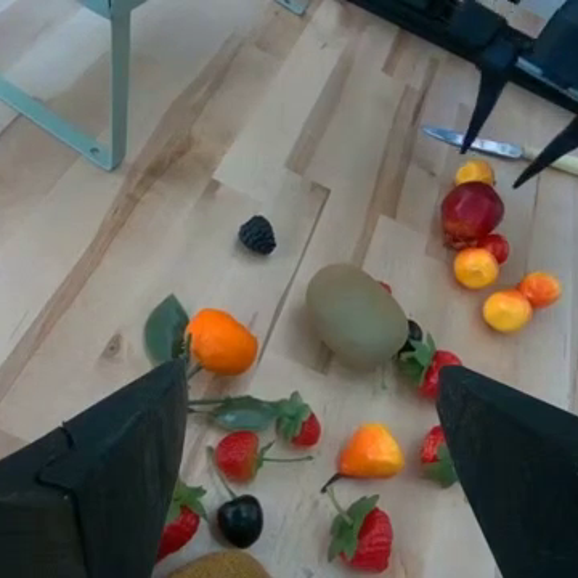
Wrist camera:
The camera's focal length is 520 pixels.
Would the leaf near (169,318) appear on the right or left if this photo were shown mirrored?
Right.

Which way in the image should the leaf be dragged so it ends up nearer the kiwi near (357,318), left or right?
Right.

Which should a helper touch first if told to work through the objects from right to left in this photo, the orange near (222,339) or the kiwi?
The kiwi.

